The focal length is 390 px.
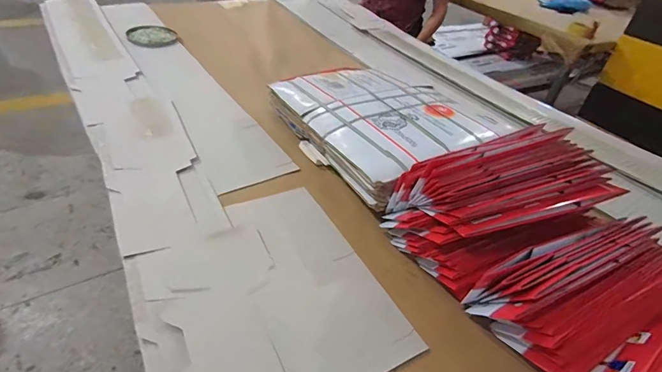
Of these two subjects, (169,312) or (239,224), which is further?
(239,224)

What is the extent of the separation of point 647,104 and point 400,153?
69.29 inches

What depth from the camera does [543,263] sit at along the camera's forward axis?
603mm

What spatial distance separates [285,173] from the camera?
89.4cm

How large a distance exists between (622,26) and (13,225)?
2.796 metres

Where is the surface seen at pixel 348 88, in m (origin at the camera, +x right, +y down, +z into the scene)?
(0.047, -0.263, 1.034)

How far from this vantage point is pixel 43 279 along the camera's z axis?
141.9 centimetres

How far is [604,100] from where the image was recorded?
1.993 metres

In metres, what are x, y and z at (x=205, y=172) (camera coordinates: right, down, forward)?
(-0.278, -0.030, 0.849)

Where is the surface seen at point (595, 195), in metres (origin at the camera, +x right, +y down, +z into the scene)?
(0.474, 0.018, 0.689)

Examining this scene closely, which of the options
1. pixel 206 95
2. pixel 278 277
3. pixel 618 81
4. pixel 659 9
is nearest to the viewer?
pixel 278 277

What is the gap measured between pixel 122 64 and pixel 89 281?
0.814 meters

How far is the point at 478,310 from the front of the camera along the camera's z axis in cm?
61.4

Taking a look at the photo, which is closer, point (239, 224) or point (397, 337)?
point (397, 337)

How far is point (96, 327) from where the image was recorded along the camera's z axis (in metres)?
1.279

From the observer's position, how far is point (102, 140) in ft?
2.904

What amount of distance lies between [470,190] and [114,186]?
0.676m

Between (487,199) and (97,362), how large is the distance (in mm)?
1245

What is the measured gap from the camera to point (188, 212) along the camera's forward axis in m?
0.752

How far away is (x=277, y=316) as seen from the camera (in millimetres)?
592

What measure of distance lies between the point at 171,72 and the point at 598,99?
206.6 centimetres

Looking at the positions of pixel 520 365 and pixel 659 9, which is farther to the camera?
pixel 659 9

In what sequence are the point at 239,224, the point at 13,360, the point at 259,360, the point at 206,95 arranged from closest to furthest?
1. the point at 259,360
2. the point at 239,224
3. the point at 206,95
4. the point at 13,360
